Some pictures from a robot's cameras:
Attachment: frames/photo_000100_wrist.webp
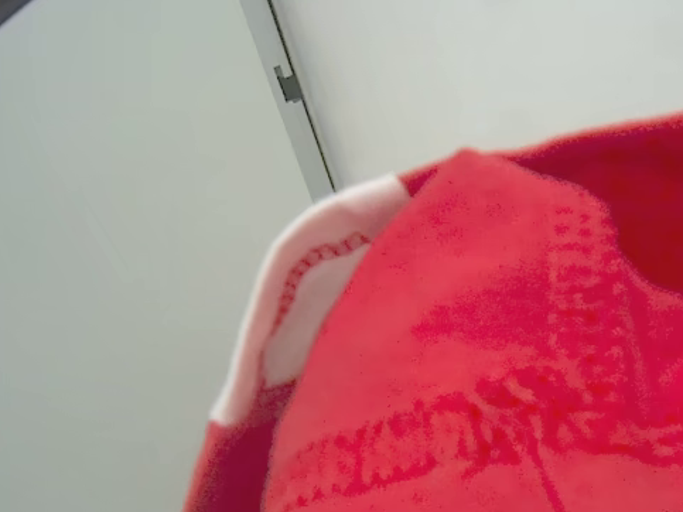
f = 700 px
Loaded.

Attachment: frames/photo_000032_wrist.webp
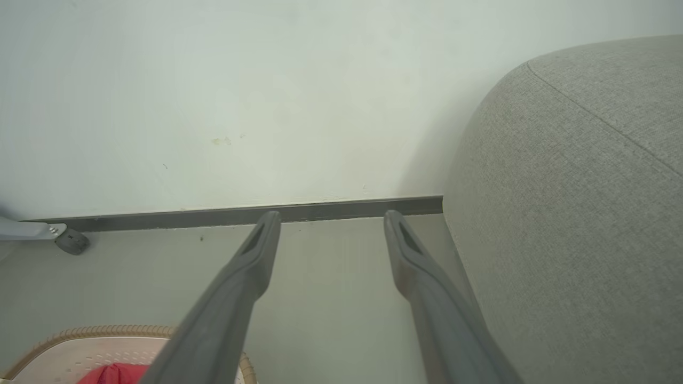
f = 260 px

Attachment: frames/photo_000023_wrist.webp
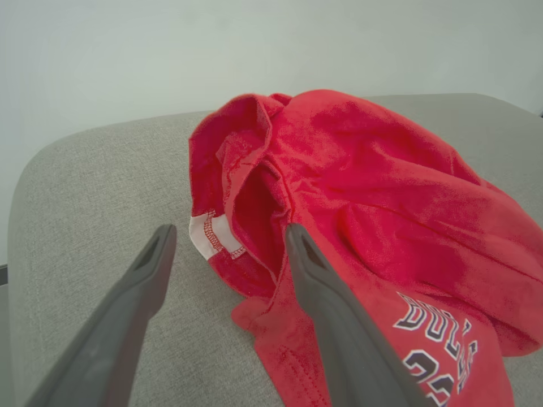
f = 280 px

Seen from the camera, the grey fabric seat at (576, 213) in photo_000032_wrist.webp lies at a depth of 6.6 inches.
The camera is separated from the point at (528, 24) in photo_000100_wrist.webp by 22.5 inches.
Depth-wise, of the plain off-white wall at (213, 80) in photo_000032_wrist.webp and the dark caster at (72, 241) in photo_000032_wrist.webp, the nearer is the plain off-white wall.
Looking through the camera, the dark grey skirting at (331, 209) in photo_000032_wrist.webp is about 21.2 inches away.
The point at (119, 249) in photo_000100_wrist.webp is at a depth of 28.8 inches.
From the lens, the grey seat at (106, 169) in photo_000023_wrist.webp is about 8.3 inches away.
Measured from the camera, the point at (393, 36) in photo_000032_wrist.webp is 12.4 inches away.
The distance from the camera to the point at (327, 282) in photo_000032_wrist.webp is 18.3 inches.
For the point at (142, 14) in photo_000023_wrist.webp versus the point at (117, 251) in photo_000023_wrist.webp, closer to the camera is the point at (117, 251) in photo_000023_wrist.webp.
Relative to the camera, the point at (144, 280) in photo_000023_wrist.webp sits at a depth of 2.9 inches.
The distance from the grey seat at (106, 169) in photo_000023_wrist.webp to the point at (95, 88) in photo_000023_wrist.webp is 7.4 inches.
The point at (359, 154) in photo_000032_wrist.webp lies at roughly 17.5 inches from the camera.
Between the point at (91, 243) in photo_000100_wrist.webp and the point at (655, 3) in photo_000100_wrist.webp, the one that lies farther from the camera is the point at (91, 243) in photo_000100_wrist.webp.
